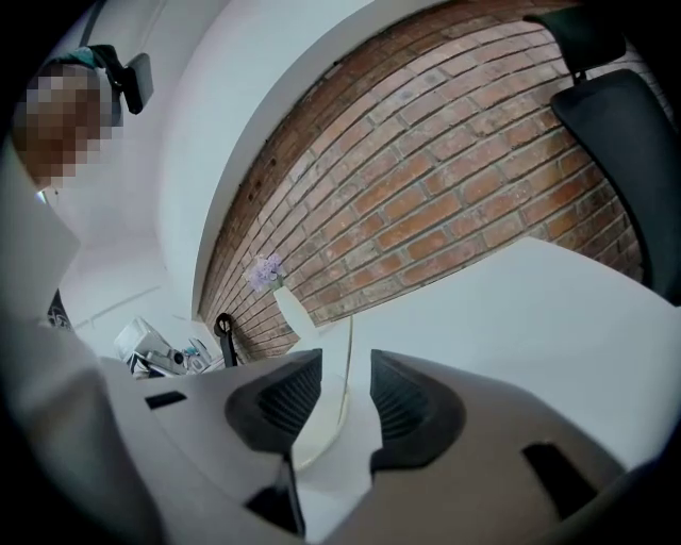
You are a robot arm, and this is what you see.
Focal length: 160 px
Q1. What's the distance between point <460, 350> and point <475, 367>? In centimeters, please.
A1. 3.9 cm

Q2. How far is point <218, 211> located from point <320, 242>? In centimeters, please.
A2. 55.5 cm

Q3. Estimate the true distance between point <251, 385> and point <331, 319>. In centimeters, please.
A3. 59.4 cm

